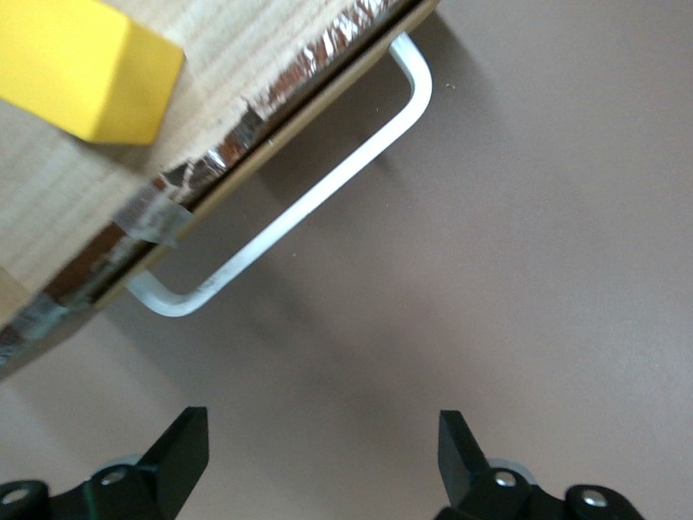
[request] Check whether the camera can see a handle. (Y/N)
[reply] Y
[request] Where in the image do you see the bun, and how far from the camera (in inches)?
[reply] I don't see the bun anywhere in the frame.
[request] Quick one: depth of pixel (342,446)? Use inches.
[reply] 14.8 in
